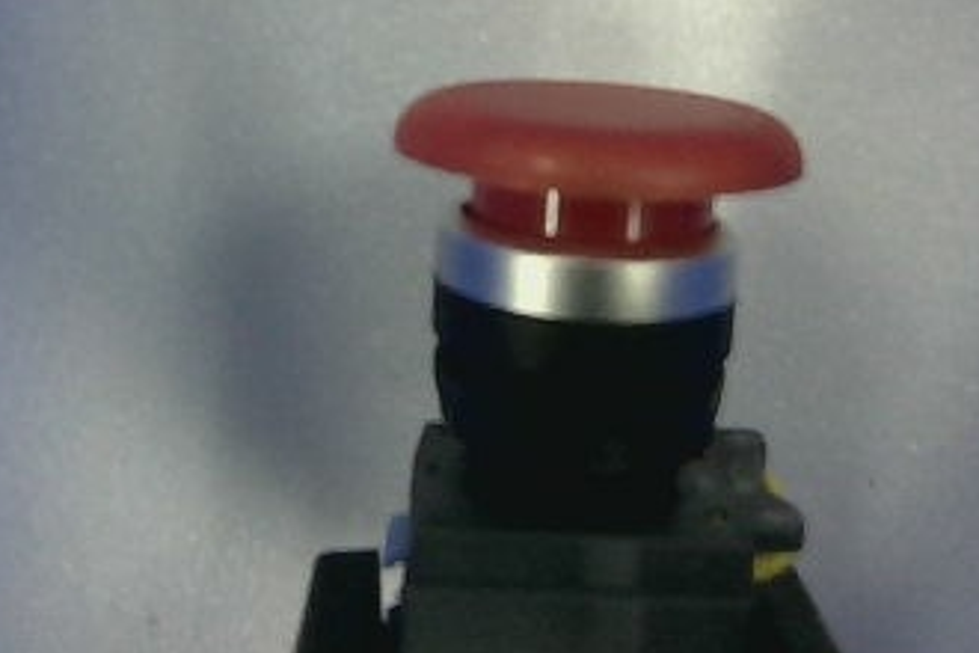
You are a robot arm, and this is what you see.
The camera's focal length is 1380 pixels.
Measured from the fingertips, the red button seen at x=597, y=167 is 6.3cm away.
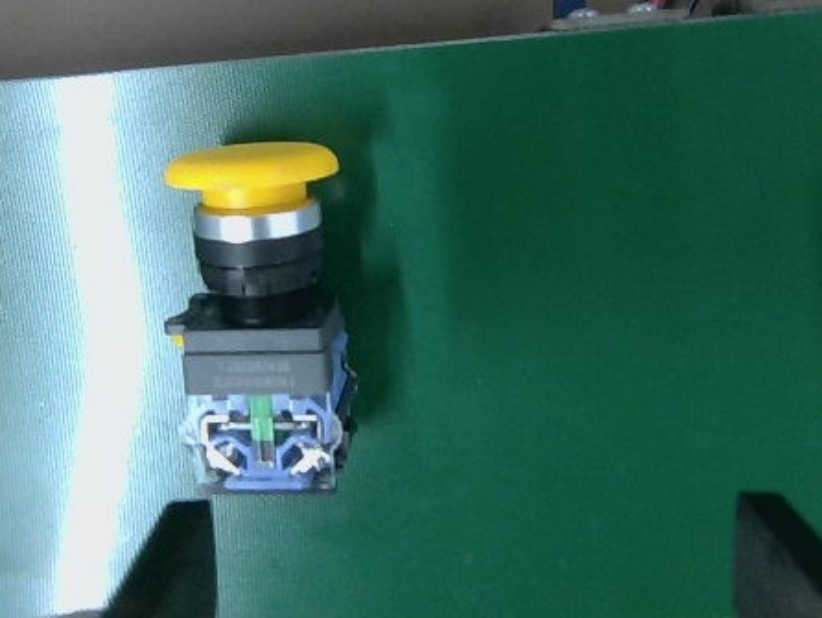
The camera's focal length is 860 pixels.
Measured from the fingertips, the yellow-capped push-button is 8.3cm away.
